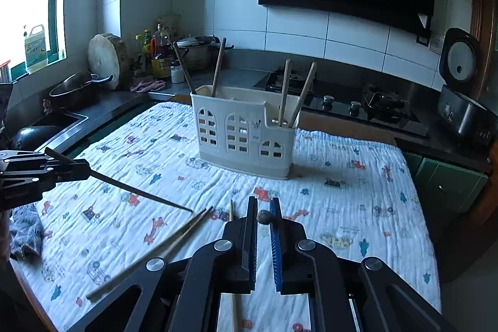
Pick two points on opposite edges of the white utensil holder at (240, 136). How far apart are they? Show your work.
True span: about 15.7 cm
Edge pixels: (236, 171), (247, 89)
Span in pixels = sqrt((247 - 236)^2 + (171 - 89)^2) = 83 px
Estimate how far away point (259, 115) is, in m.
0.344
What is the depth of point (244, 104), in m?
0.340
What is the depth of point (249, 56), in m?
1.149
